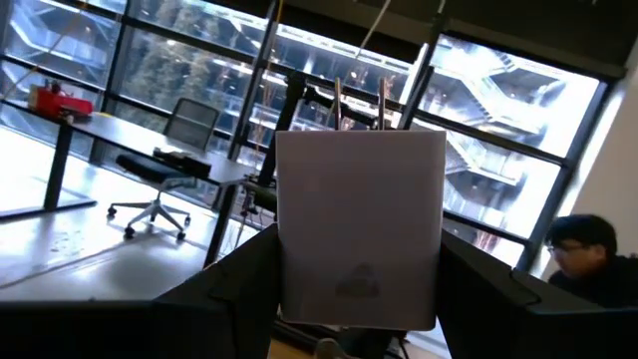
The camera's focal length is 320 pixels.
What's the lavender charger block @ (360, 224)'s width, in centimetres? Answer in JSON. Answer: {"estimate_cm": 4}
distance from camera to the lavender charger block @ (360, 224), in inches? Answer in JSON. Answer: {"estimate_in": 3}
